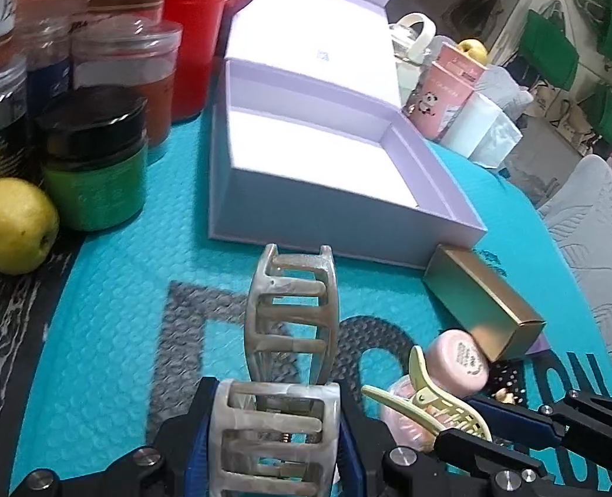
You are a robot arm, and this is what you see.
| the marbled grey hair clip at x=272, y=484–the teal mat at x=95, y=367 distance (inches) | 4.7 |
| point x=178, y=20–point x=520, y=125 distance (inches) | 94.1 |
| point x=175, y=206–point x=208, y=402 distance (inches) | 7.2 |
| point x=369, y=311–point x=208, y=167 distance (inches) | 6.9 |
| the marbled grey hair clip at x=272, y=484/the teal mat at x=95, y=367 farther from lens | teal mat |
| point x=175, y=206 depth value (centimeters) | 24.7 |
